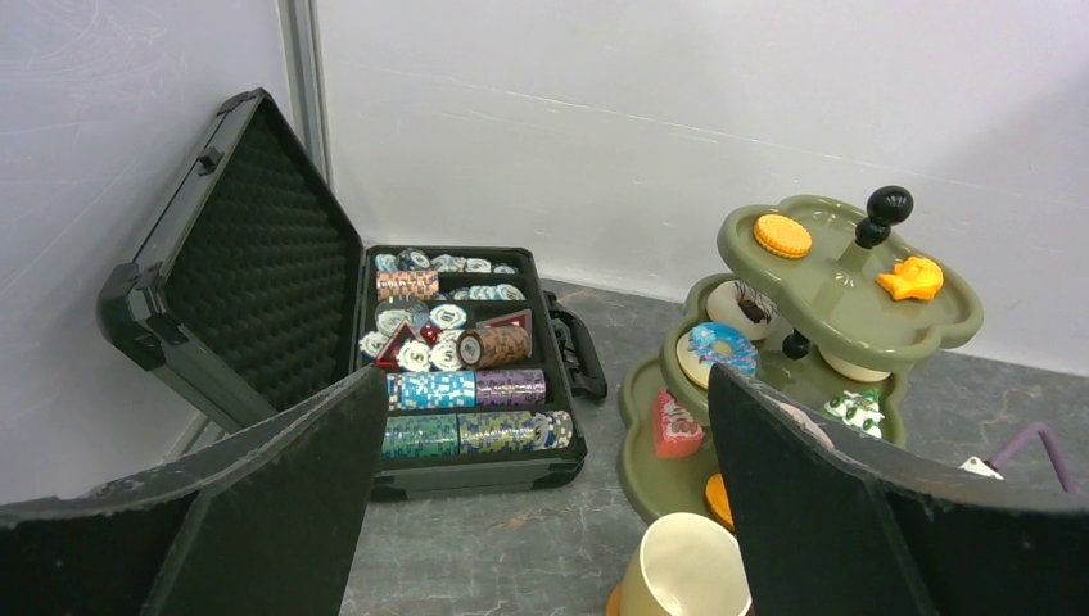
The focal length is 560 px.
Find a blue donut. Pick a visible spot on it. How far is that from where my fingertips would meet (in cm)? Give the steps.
Where the fingertips would meet: at (545, 379), depth ≈ 14.9 cm
Blue donut: at (713, 333), depth ≈ 48.0 cm
Forward = object depth − fingertip depth = 48.0 − 14.9 = 33.1 cm
Right of the fingertips ≈ 14.0 cm
Down from the fingertips ≈ 0.1 cm
Distance = √(forward² + right² + down²) = √(33.1² + 14.0² + 0.1²) = 35.9 cm
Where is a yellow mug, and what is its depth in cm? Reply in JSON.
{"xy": [686, 580], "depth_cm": 40.7}
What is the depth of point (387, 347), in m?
0.553
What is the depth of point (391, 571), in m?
0.448
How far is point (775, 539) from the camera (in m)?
0.105
